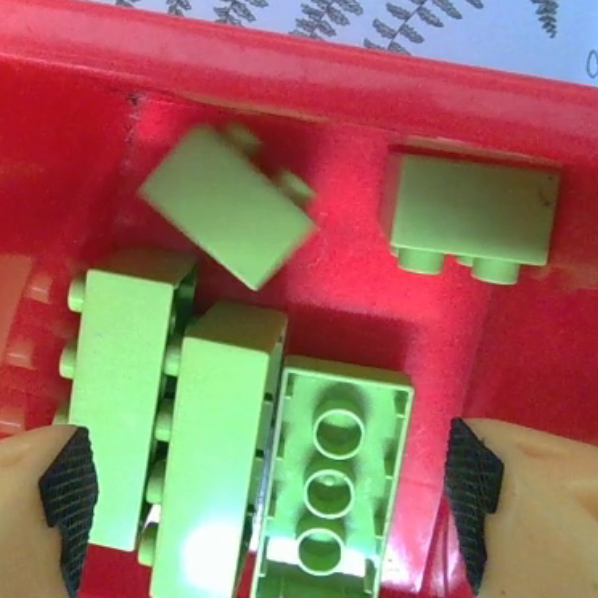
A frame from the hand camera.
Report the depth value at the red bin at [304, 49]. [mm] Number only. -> 82
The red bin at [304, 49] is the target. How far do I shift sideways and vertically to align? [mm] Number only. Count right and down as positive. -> (4, -56)
